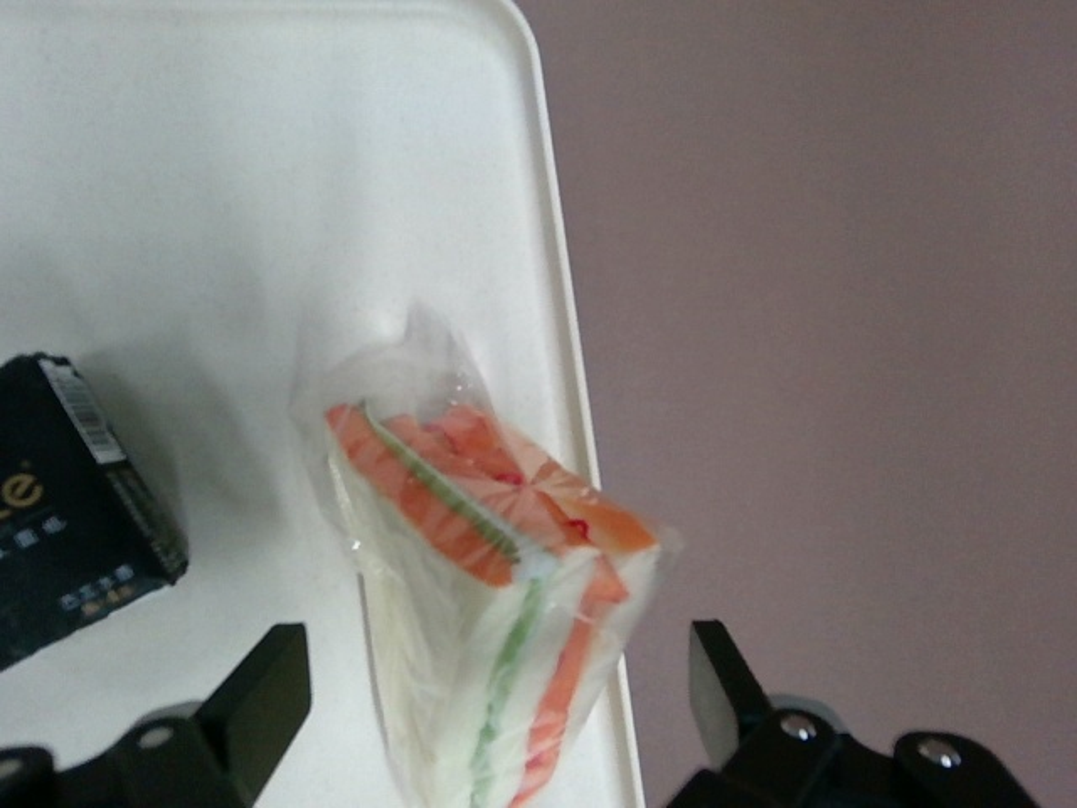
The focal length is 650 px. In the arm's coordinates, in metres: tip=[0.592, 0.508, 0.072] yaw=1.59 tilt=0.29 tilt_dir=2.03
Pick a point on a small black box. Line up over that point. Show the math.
Small black box: at (76, 505)
Going straight down, the gripper lands at: (505, 627)
Error right in the image ~ -0.106 m
Error up in the image ~ 0.029 m
Image right, in the arm's axes = (cos(yaw), sin(yaw)) = (cos(1.59), sin(1.59)) = (-0.019, 1.000)
Image up, in the arm's axes = (-sin(yaw), cos(yaw)) = (-1.000, -0.019)
Move = error right * image right + error up * image up = -0.106 * (-0.019, 1.000) + 0.029 * (-1.000, -0.019) = (-0.027, -0.107) m
Target = tip + move = (0.592, 0.508) + (-0.027, -0.107) = (0.565, 0.401) m
Distance to move = sqrt((-0.027)**2 + (-0.107)**2) = 0.110 m
Lined up to begin with (within 0.02 m)? 0.110 >= 0.02, so no
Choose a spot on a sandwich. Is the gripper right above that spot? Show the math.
Sandwich: at (482, 573)
Going straight down, the gripper lands at: (505, 627)
Error right in the image ~ -0.009 m
Error up in the image ~ 0.019 m
Image right, in the arm's axes = (cos(yaw), sin(yaw)) = (cos(1.59), sin(1.59)) = (-0.019, 1.000)
Image up, in the arm's axes = (-sin(yaw), cos(yaw)) = (-1.000, -0.019)
Move = error right * image right + error up * image up = -0.009 * (-0.019, 1.000) + 0.019 * (-1.000, -0.019) = (-0.019, -0.009) m
Target = tip + move = (0.592, 0.508) + (-0.019, -0.009) = (0.573, 0.499) m
Distance to move = sqrt((-0.019)**2 + (-0.009)**2) = 0.021 m
Lined up (within 0.02 m)? 0.021 >= 0.02, so no
